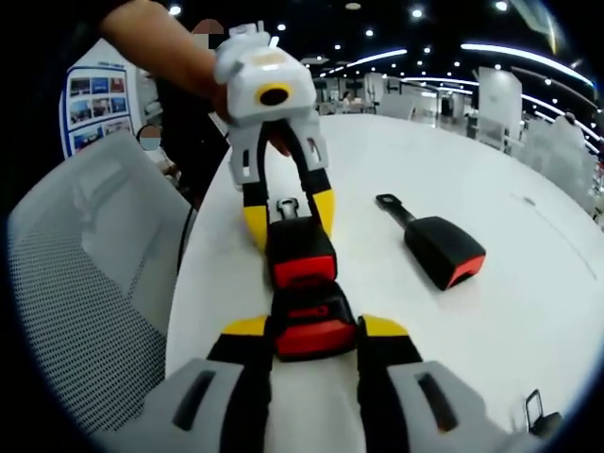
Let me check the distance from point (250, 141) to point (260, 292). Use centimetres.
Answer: around 13.4 cm
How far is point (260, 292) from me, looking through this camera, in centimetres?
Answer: around 15.2 cm
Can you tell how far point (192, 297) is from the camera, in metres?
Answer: around 0.149 m
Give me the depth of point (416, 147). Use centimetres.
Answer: around 49.4 cm
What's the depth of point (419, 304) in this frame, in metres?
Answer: around 0.125 m
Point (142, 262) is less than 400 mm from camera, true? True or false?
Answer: true
